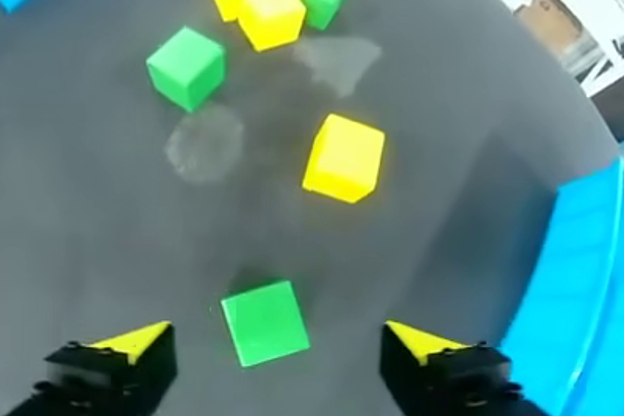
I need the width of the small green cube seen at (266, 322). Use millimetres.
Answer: approx. 29 mm
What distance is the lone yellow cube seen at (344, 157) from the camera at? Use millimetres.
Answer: approx. 149 mm
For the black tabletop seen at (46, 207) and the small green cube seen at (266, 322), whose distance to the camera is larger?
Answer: the black tabletop
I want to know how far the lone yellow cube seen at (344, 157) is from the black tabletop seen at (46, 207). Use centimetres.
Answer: approx. 16.4 cm
